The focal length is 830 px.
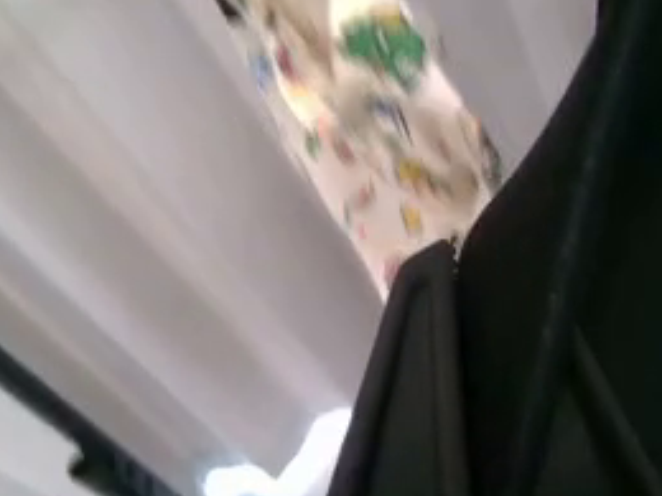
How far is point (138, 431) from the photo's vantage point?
134.8 centimetres

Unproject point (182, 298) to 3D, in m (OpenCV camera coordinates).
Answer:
(-0.219, 0.076, 1.240)

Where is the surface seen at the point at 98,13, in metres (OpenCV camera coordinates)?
(-0.256, -0.258, 0.951)

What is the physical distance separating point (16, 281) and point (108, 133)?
9.31 inches

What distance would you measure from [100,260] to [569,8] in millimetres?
723

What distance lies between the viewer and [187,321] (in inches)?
50.04

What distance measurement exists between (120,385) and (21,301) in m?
0.228

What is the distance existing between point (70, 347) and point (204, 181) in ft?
1.026

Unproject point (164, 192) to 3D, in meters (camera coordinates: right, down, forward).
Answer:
(-0.219, -0.073, 1.116)

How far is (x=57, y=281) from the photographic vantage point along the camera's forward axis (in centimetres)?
113.2

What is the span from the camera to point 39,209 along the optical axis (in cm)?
106.4

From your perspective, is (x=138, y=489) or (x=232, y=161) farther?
(x=232, y=161)

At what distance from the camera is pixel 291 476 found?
1.447 meters

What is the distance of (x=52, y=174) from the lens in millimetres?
1047

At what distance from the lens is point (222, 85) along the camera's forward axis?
104.3cm

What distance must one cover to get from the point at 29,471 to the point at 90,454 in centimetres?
63.3

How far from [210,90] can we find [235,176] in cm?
13.8

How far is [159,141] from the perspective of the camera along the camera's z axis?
3.495 feet

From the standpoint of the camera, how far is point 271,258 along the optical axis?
1264 mm
